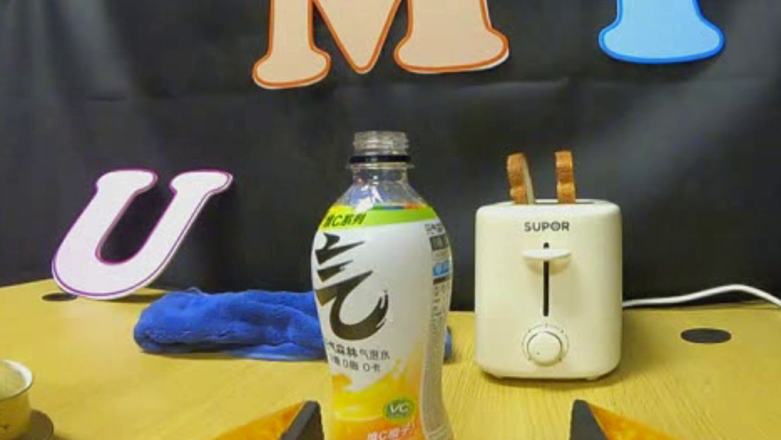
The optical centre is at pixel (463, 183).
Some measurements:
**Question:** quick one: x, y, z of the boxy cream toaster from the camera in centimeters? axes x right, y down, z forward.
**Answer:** (7.0, 9.7, 42.7)

